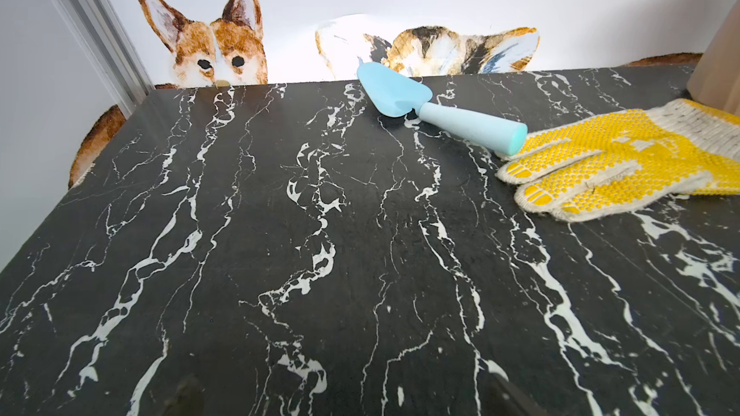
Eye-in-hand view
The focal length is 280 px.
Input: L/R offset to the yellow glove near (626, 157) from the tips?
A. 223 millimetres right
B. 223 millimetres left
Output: A.
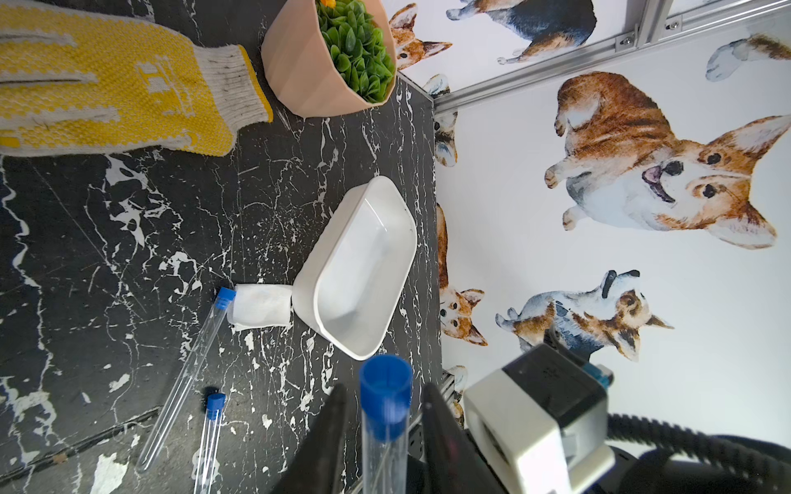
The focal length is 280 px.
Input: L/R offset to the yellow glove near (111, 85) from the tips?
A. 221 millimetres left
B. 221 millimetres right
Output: A.
